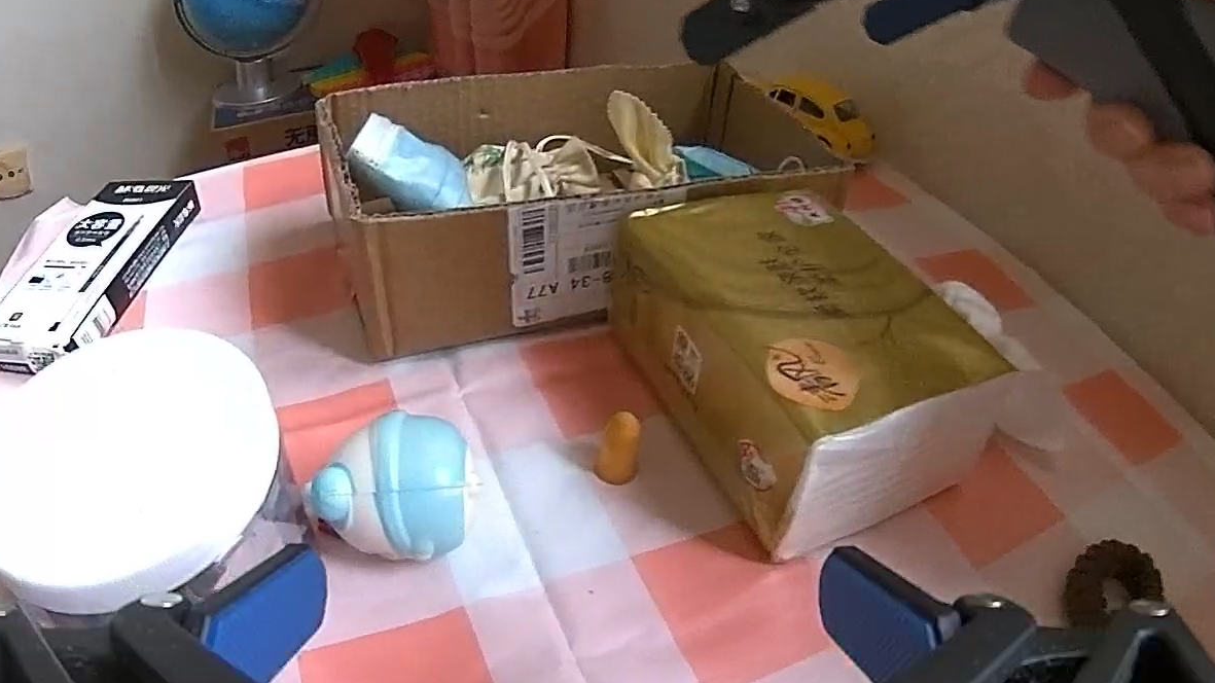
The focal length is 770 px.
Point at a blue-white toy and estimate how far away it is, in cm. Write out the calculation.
Pixel: (402, 489)
Edge pixels: (312, 476), (469, 493)
Size in pixels = sqrt((469 - 312)^2 + (493 - 476)^2) = 158 px
True size ≈ 4.7 cm
Distance = focal length * true size / size in pixels = 770 * 4.7 / 158 = 22.9 cm
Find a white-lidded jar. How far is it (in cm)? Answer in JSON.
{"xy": [119, 463], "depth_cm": 17.8}
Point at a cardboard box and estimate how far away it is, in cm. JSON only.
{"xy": [438, 288], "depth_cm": 29.4}
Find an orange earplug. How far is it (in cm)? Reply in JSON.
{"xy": [618, 447], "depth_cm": 26.1}
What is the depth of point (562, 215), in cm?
29.0
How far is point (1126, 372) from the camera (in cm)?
32.4
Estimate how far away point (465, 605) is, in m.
0.23
